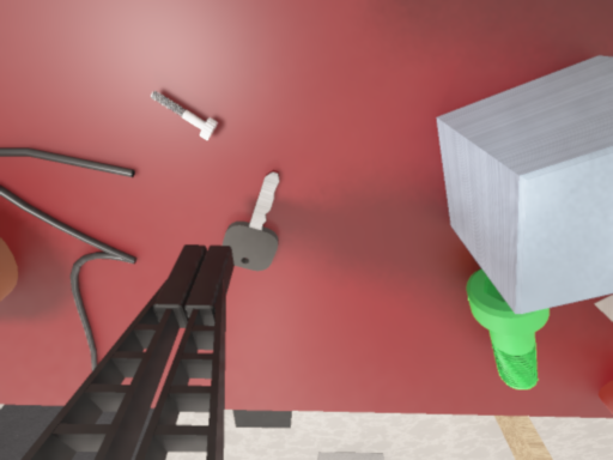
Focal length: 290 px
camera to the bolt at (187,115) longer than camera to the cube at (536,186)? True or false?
True
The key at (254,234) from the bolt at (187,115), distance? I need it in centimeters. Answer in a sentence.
The real-world distance between the key at (254,234) and the bolt at (187,115) is approximately 5.4 cm.
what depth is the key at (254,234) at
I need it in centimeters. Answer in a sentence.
The picture puts the key at (254,234) at a depth of 12.8 cm.
